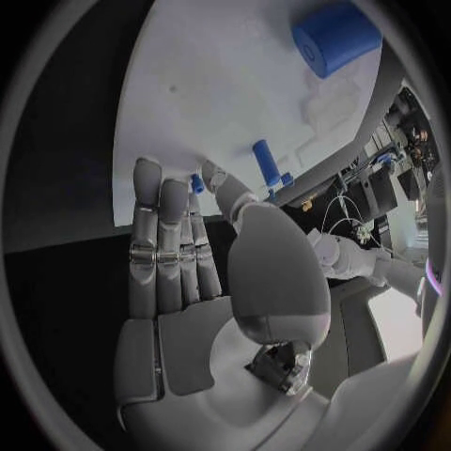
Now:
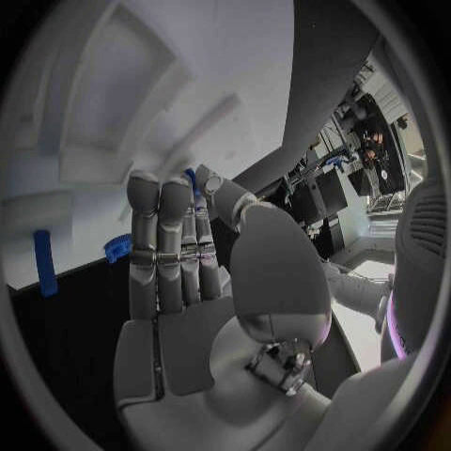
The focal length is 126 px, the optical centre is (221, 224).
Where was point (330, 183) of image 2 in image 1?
[381, 182]
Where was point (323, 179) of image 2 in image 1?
[375, 178]
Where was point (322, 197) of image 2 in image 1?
[375, 196]
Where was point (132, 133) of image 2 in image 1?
[321, 119]
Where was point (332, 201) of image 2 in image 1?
[383, 201]
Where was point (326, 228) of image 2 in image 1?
[376, 234]
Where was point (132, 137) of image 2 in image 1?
[319, 121]
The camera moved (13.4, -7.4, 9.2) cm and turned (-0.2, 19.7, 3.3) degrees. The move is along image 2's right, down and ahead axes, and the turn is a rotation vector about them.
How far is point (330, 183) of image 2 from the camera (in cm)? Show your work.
Same point in image 1: (381, 182)
Lens distortion: too large to triangulate
Estimated depth ≈ 80.3 cm
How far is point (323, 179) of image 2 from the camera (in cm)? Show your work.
Same point in image 1: (375, 178)
Lens distortion: too large to triangulate
Estimated depth ≈ 85.0 cm
